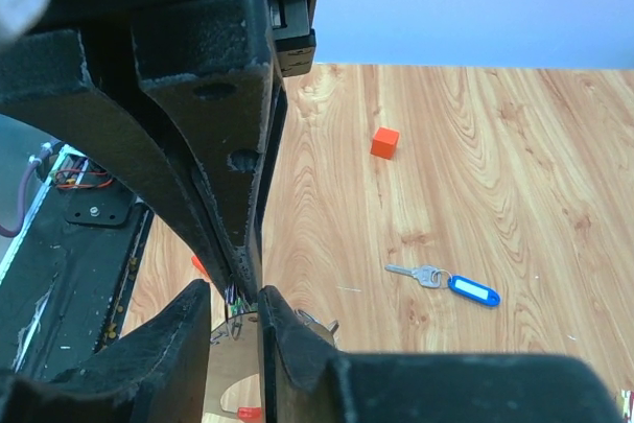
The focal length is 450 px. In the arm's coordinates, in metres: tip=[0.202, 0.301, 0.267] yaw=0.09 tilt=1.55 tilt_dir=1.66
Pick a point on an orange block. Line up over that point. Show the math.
Orange block: pixel (386, 136)
Going straight down, the gripper lands at: (233, 291)
Gap right in the image ≈ 0.166 m
Gap up in the image ≈ 0.348 m
Image right, in the arm's axes = (cos(yaw), sin(yaw)) = (cos(0.09), sin(0.09)) = (0.996, 0.090)
Image up, in the arm's axes = (-sin(yaw), cos(yaw)) = (-0.090, 0.996)
Move = gap right * image right + gap up * image up = 0.166 * (0.996, 0.090) + 0.348 * (-0.090, 0.996) = (0.134, 0.362) m
New position = tip + move = (0.202, 0.301) + (0.134, 0.362) = (0.336, 0.663) m
Length of the move = sqrt(0.134^2 + 0.362^2) = 0.386 m
Lined up before moving (within 0.02 m)? 0.386 >= 0.02, so no
